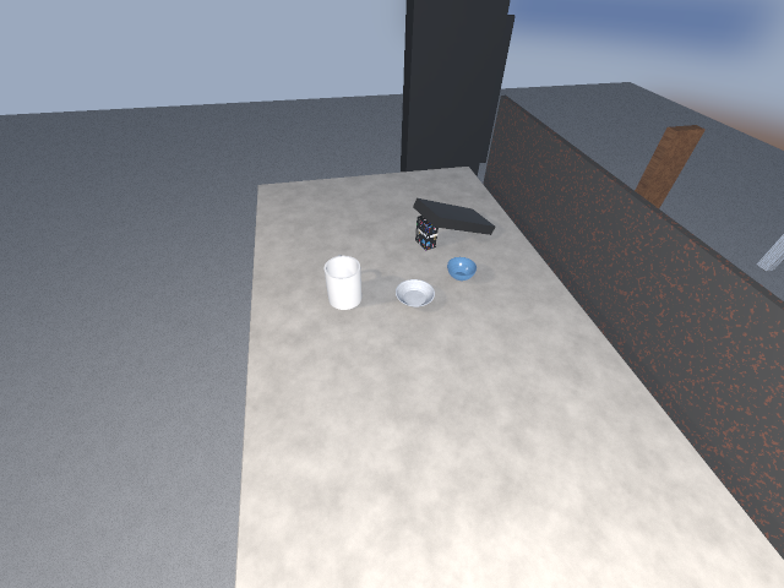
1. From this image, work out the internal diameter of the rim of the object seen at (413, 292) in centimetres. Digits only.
10
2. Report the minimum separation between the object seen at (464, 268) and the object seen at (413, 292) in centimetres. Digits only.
7
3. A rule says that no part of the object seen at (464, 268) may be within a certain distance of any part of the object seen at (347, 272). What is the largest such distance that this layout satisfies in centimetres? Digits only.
24
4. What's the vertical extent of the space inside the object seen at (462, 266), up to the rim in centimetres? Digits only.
4
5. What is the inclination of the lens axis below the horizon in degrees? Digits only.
44
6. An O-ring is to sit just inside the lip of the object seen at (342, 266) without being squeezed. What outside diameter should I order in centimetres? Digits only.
8
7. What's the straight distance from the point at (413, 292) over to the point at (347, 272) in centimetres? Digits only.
18
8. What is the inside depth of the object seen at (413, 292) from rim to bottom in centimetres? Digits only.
2
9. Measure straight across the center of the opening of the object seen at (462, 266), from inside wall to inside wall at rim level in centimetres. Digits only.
8
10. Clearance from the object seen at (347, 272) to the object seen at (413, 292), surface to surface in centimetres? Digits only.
9
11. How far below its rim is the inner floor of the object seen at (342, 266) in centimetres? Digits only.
10
